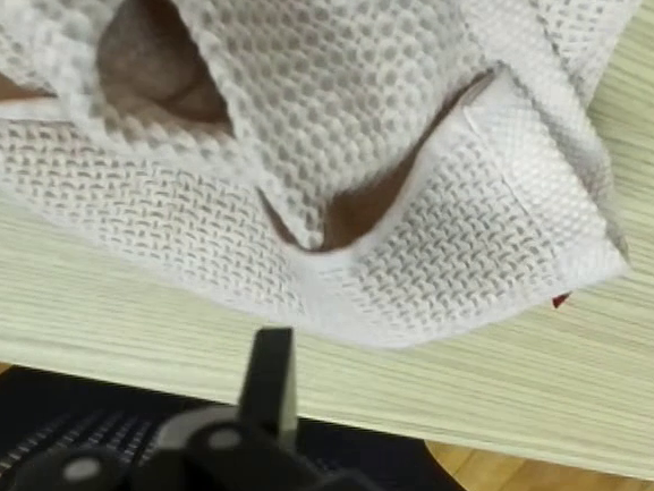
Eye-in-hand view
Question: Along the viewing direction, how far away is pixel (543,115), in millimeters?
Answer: ~241 mm

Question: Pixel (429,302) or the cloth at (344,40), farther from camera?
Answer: Pixel (429,302)

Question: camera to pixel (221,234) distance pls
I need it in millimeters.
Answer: ~264 mm

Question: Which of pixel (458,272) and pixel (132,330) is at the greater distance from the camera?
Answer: Pixel (132,330)

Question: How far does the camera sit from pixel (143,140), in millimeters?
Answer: ~183 mm

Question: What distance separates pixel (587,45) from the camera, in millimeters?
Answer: ~229 mm

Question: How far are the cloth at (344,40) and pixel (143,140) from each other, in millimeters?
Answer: ~58 mm

